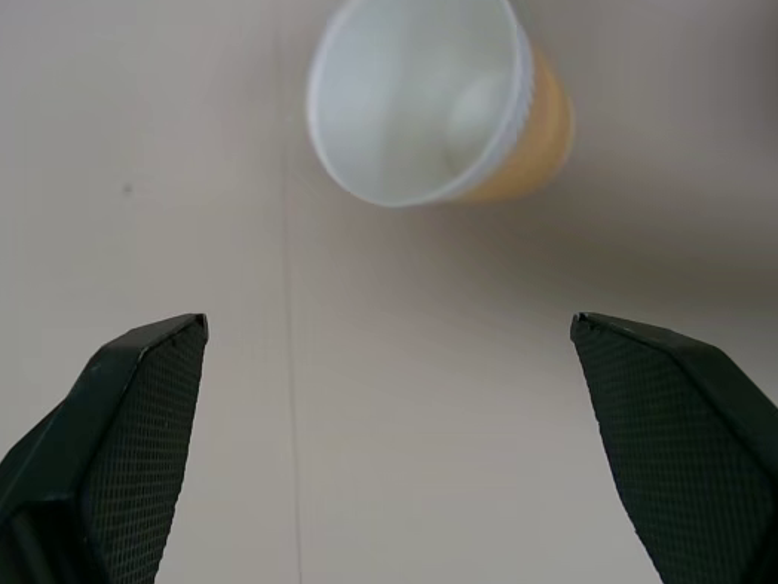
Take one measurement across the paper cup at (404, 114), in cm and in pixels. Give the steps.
Actual size ≈ 7.3 cm
Endpoints: (324, 165), (526, 38)
Size in pixels = sqrt((526 - 324)^2 + (165 - 38)^2) = 239 px
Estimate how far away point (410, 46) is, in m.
0.208
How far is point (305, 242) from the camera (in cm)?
31.8
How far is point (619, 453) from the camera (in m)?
0.088
